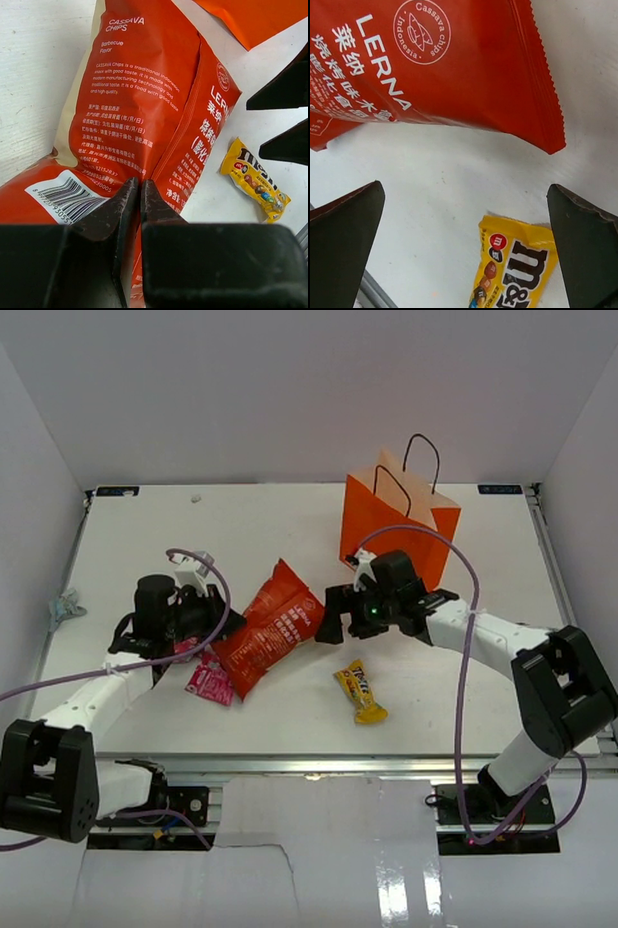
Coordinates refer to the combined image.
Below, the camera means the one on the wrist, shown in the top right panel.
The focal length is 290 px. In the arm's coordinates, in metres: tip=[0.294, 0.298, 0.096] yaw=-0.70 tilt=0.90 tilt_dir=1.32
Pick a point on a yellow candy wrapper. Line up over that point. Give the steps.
Yellow candy wrapper: at (514, 280)
Going straight down, the gripper lands at: (518, 172)
Gap right in the image: about 0.007 m
Gap up in the image: about -0.074 m
Image right, in the arm's axes = (cos(yaw), sin(yaw)) = (cos(-0.70), sin(-0.70)) = (0.765, -0.644)
Image up, in the arm's axes = (-sin(yaw), cos(yaw)) = (0.644, 0.765)
Move = gap right * image right + gap up * image up = 0.007 * (0.765, -0.644) + (-0.074) * (0.644, 0.765) = (-0.042, -0.061) m
Target = tip + move = (0.294, 0.298) + (-0.042, -0.061) = (0.252, 0.237) m
Distance to move = sqrt((-0.042)^2 + (-0.061)^2) = 0.074 m
Lined up before the move (within 0.02 m)? 0.074 >= 0.02, so no
